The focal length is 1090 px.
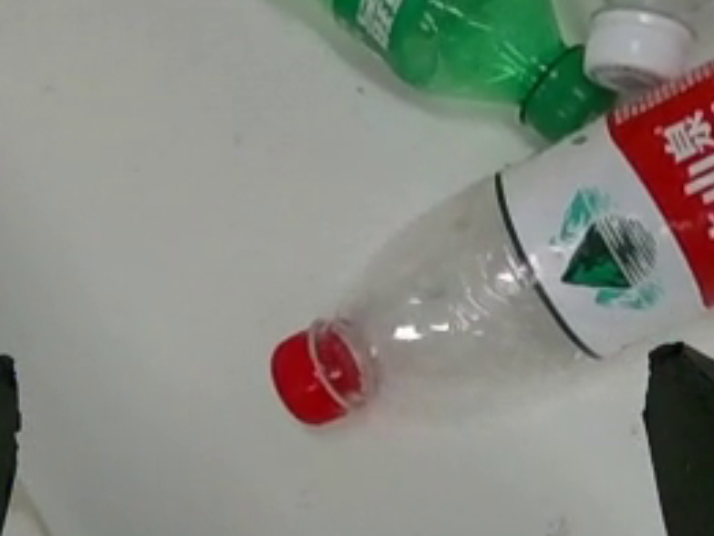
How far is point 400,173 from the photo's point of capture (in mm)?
395

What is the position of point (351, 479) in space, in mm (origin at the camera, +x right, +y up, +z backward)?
(-2, -73, -378)

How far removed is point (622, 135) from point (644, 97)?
17mm

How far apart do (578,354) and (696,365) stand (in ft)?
0.627

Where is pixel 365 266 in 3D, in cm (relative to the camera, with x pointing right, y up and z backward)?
(0.3, 0.1, -39.4)

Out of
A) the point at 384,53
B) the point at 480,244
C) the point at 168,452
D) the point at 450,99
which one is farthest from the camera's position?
the point at 168,452

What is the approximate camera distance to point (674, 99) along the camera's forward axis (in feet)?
0.958

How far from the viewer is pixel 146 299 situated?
1.437 feet

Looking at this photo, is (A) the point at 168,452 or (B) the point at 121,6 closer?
(A) the point at 168,452

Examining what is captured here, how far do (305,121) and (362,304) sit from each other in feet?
0.310

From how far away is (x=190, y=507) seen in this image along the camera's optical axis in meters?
0.408

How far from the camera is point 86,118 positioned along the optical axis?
47.6cm

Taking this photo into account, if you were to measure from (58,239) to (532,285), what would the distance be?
0.797ft

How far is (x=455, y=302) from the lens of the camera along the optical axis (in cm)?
32.0

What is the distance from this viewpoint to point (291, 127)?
1.384 ft

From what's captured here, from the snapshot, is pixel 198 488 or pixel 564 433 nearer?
pixel 564 433

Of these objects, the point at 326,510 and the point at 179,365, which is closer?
the point at 326,510

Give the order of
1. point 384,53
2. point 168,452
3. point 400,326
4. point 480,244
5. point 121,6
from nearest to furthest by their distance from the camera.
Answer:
1. point 480,244
2. point 400,326
3. point 384,53
4. point 168,452
5. point 121,6

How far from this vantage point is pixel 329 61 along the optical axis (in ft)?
1.378

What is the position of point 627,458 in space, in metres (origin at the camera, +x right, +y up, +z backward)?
(0.084, -0.059, -0.335)

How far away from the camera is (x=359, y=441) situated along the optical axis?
0.380 metres

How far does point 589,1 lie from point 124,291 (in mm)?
216

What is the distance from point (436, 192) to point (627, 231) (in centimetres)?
10.6
